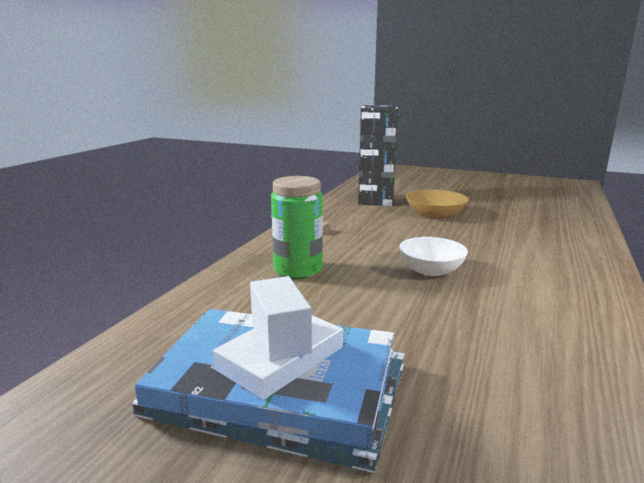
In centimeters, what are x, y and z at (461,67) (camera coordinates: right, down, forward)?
(37.5, -46.8, 132.9)

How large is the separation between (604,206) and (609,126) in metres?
0.29

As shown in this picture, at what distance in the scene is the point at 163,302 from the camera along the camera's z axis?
0.65 metres

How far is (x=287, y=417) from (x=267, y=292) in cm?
10.9

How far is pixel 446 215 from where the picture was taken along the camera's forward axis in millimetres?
968

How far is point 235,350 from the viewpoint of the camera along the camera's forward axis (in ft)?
1.45

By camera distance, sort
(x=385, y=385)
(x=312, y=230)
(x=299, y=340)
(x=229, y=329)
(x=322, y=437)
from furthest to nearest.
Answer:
(x=312, y=230) > (x=229, y=329) > (x=385, y=385) > (x=299, y=340) > (x=322, y=437)

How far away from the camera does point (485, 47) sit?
1.29 m

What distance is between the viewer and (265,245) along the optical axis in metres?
0.85

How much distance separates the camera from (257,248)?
2.742 ft

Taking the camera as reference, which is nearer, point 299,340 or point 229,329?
point 299,340

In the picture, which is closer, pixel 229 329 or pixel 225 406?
pixel 225 406

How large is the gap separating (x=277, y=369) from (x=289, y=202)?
0.30m

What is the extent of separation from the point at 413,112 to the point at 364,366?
1.10m

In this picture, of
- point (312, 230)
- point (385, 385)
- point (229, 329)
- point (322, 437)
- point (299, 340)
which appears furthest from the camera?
point (312, 230)

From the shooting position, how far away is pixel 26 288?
2321mm

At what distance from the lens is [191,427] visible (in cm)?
42.9

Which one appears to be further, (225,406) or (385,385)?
(385,385)

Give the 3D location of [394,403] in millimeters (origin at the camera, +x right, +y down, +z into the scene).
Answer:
(67, 151, 462)

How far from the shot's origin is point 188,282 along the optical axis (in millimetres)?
710

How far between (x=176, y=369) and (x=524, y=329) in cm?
39.7

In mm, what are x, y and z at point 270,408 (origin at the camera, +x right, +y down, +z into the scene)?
(-42, 136, 402)

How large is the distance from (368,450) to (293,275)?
0.35 meters
